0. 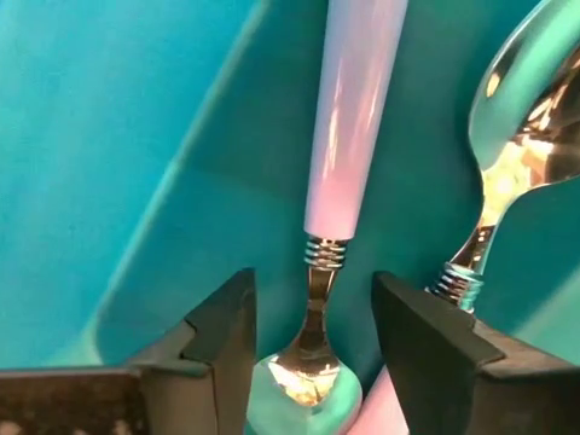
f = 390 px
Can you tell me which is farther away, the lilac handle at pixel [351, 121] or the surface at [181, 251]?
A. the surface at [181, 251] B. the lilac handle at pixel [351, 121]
A
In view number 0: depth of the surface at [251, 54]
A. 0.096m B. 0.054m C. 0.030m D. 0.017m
A
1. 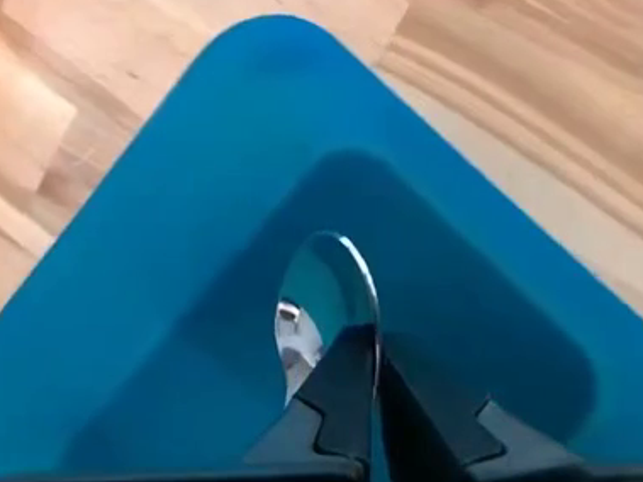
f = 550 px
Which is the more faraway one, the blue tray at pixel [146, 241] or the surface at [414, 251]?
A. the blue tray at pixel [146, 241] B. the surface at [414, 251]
A
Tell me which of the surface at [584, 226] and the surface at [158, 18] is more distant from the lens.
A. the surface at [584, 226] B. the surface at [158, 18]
B
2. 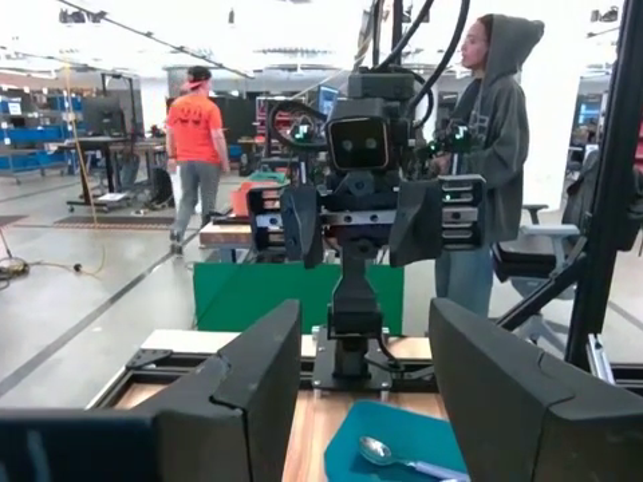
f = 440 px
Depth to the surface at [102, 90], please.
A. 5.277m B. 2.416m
A
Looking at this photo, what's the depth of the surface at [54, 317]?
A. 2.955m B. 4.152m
A
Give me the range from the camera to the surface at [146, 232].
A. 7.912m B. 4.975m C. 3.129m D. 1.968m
B
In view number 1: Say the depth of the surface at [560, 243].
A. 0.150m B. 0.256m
A
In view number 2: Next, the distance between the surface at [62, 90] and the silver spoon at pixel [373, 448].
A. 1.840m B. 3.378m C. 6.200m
C
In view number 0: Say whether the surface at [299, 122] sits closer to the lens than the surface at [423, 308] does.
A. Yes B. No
B
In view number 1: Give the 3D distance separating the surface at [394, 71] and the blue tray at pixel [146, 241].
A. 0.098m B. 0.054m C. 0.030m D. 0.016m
A
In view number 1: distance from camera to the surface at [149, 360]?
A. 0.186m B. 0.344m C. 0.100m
A
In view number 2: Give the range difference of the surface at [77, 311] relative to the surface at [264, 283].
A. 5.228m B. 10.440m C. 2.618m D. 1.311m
D
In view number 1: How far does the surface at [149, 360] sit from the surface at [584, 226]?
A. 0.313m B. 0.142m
B
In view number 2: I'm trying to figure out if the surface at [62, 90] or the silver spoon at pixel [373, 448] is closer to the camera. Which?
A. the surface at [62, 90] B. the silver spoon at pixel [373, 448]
B
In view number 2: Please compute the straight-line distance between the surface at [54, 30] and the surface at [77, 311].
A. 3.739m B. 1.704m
A
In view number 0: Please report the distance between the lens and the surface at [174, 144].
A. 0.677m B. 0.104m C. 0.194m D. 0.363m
B
